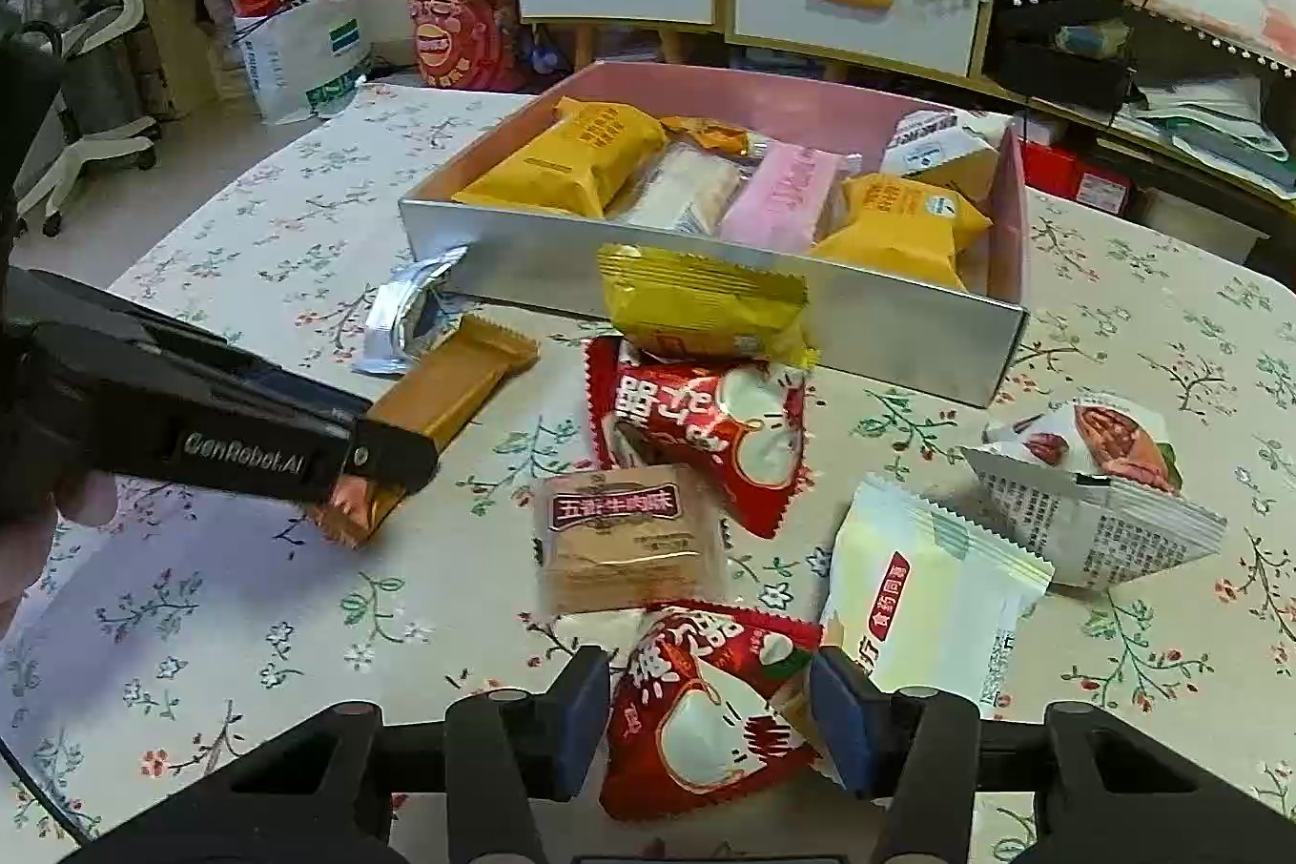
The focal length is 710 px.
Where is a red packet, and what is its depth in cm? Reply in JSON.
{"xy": [712, 684], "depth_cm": 12.4}
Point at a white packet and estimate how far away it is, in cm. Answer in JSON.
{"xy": [930, 593], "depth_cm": 18.3}
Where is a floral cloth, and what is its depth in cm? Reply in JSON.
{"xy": [183, 631], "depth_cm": 18.5}
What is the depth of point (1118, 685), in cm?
17.8
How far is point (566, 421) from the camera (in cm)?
23.8
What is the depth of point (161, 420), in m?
0.108
